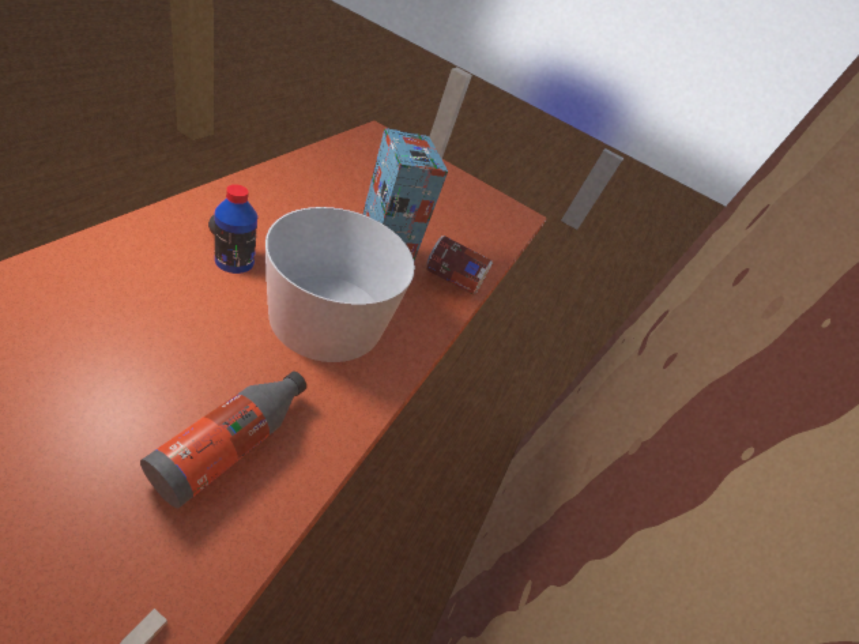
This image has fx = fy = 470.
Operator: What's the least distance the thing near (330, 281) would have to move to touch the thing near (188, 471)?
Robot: 2.2 inches
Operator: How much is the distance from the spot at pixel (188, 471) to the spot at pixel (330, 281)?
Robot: 15.8 inches
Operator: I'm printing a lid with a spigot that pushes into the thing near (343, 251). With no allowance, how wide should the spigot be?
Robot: 8.1 inches
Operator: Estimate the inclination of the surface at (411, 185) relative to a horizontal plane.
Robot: 90 degrees
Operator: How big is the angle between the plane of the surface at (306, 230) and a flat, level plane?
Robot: 85 degrees
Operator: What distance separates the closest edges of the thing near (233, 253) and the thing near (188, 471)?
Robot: 9.3 inches
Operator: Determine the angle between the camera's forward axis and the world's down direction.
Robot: 48 degrees
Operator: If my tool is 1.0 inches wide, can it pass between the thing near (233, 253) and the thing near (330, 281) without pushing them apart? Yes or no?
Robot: yes
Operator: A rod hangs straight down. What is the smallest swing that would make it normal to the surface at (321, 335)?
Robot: 84 degrees
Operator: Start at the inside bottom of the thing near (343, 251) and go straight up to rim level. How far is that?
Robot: 5.1 inches
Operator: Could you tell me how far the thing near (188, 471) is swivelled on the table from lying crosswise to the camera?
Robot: 55 degrees
